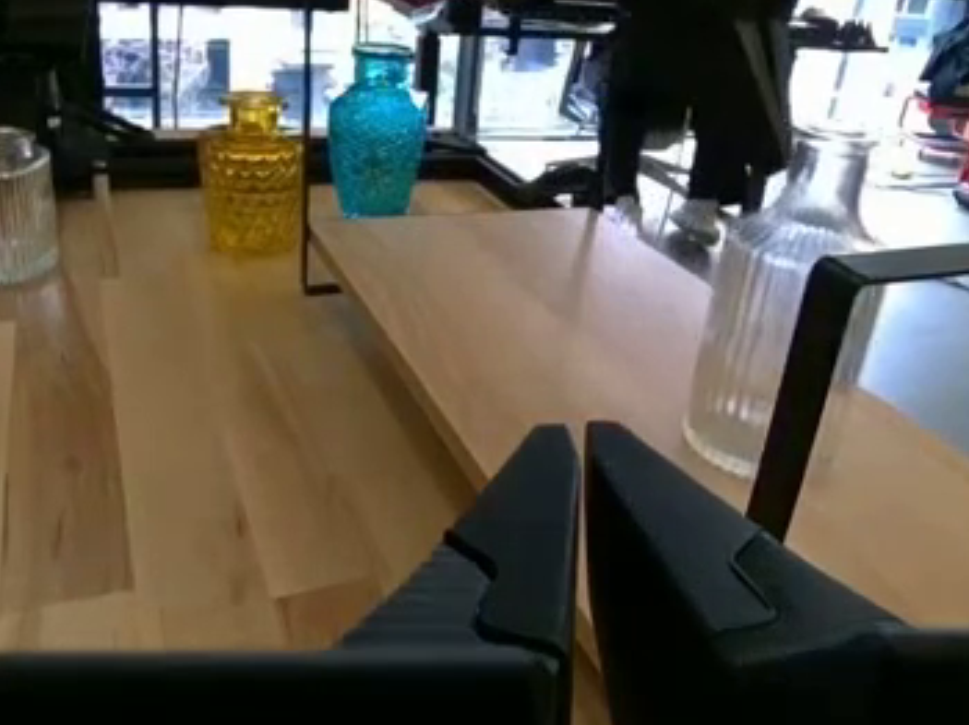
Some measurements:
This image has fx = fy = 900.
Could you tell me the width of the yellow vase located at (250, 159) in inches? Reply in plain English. The width of the yellow vase located at (250, 159) is 2.5 in.
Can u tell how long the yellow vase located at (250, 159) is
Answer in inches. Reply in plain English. Along its longest axis, the yellow vase located at (250, 159) measures 4.4 in.
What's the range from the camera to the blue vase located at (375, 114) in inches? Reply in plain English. The blue vase located at (375, 114) lies at roughly 25.0 in from the camera.
